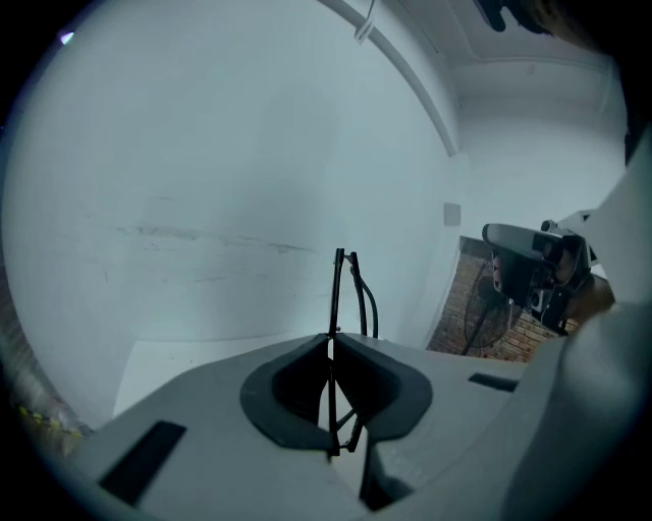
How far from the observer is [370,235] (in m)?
0.628

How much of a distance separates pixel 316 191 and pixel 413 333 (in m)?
1.565

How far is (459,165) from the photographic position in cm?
104.1

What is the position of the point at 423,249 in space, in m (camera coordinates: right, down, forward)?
(0.704, -0.060, 1.025)

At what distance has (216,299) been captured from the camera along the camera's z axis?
1.128 ft

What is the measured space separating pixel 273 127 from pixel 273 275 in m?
0.401

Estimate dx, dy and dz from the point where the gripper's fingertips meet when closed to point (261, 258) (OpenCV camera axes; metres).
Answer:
(-0.185, -0.051, 0.284)

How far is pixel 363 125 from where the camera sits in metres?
0.461

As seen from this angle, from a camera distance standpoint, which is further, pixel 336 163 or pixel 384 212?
pixel 384 212

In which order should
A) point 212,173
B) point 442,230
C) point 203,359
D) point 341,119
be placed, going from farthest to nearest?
point 442,230 → point 341,119 → point 203,359 → point 212,173

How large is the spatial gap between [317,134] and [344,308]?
64.6cm

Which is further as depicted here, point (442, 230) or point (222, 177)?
point (442, 230)

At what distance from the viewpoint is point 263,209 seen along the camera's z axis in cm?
36.4

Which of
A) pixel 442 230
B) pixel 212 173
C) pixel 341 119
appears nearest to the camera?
pixel 212 173

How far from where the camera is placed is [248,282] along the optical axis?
0.386 metres

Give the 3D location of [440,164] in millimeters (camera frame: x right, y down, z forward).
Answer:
(900, -747, 948)

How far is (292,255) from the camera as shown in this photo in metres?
0.446

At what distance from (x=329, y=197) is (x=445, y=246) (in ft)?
4.297

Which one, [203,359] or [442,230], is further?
[442,230]

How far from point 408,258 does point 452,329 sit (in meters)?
1.094

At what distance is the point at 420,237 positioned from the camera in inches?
37.01

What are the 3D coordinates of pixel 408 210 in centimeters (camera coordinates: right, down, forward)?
(43.9, -26.2, 76.5)

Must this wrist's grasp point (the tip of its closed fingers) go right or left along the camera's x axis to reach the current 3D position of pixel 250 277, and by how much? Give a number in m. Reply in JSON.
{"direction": "left", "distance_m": 0.216}

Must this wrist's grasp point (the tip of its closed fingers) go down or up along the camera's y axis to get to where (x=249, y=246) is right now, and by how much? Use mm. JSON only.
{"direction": "up", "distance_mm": 82}

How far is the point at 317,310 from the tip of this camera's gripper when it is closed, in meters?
0.464

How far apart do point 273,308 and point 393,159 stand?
2.581 feet

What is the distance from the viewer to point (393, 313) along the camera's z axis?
3.202 feet
